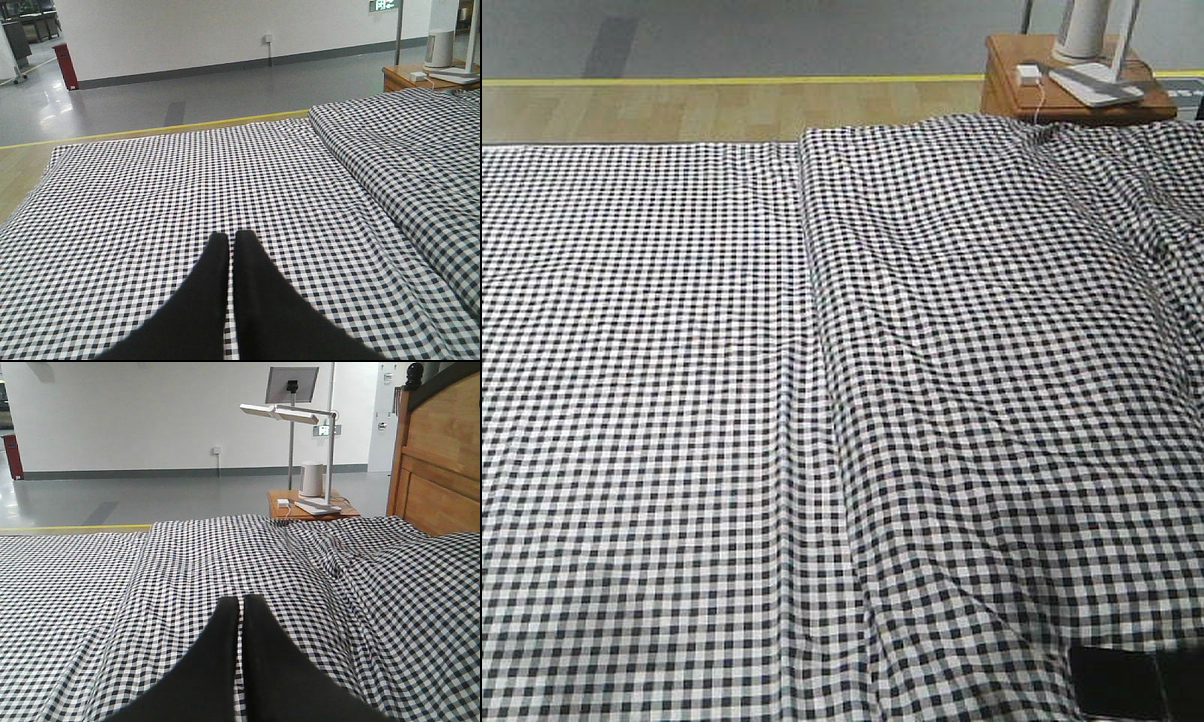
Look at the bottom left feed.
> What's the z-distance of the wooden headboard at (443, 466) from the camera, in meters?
1.159 m.
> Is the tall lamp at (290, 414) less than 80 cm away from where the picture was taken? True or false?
False.
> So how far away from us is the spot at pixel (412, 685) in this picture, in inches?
26.7 in.
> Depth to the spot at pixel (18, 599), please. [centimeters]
108.0 cm.
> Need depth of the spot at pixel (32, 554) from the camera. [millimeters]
1364 mm.
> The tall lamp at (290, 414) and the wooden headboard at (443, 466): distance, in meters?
0.632 m.
